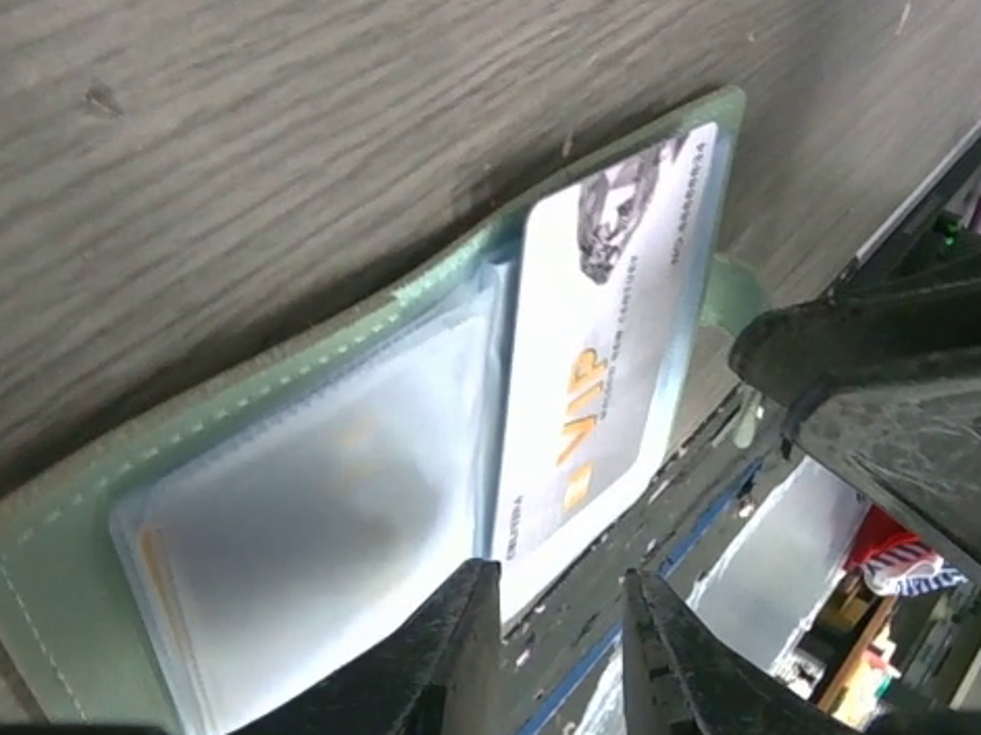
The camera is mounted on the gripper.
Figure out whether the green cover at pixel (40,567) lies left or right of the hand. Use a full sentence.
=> Relative to my fingers, the green cover at pixel (40,567) is on my left.
